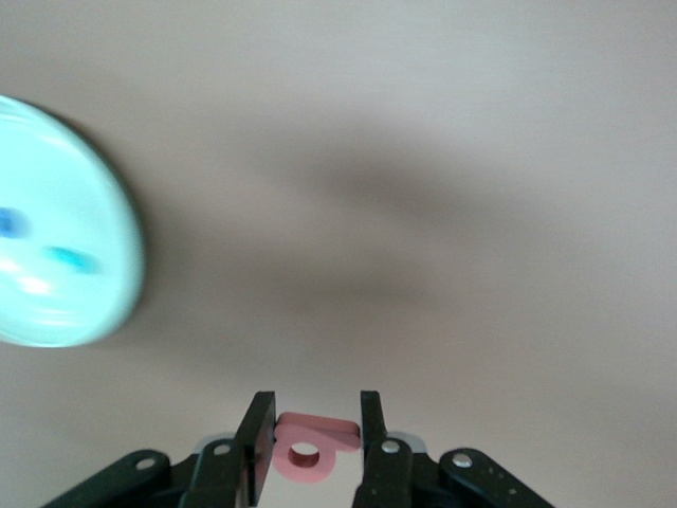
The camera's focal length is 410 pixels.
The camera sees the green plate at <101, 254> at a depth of 0.322 metres.
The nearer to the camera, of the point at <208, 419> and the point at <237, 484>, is the point at <237, 484>.
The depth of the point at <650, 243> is 0.271 metres.
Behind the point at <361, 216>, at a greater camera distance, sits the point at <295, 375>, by 0.057 metres.
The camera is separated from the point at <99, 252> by 0.321 metres.
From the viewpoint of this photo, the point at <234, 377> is 0.358 metres away.
